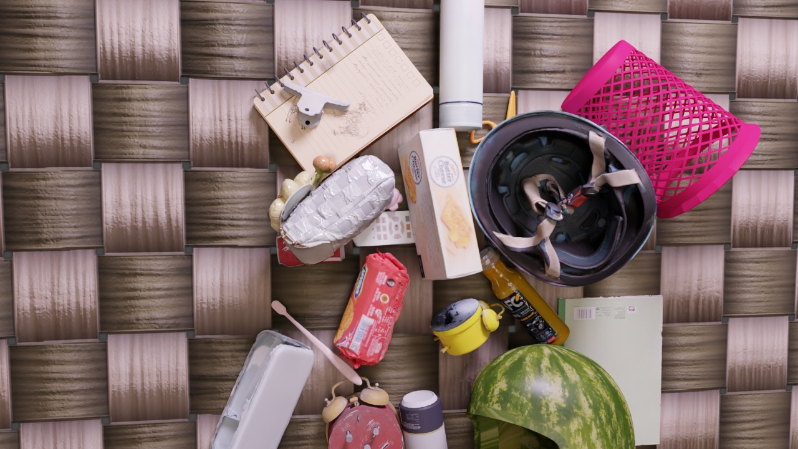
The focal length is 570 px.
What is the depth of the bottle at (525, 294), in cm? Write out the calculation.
Opposite edges: (480, 253), (562, 345)
True span: about 19.3 cm
Span in the image = sqrt((562 - 480)^2 + (345 - 253)^2) = 123 px
Depth = focal length * true span / span in the image = 570 * 19.3 / 123 = 89.4 cm
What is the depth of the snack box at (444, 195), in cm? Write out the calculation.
Opposite edges: (424, 130), (452, 278)
True span: about 21.8 cm
Span in the image = sqrt((452 - 424)^2 + (278 - 130)^2) = 151 px
Depth = focal length * true span / span in the image = 570 * 21.8 / 151 = 82.3 cm
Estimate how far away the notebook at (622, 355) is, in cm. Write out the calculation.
Opposite edges: (637, 296), (637, 446)
True span: about 24.8 cm
Span in the image = 446 - 296 = 150 px
Depth = focal length * true span / span in the image = 570 * 24.8 / 150 = 94.2 cm
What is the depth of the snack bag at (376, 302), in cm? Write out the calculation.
Opposite edges: (394, 256), (352, 366)
True span: about 17.6 cm
Span in the image = sqrt((394 - 352)^2 + (366 - 256)^2) = 118 px
Depth = focal length * true span / span in the image = 570 * 17.6 / 118 = 85.0 cm
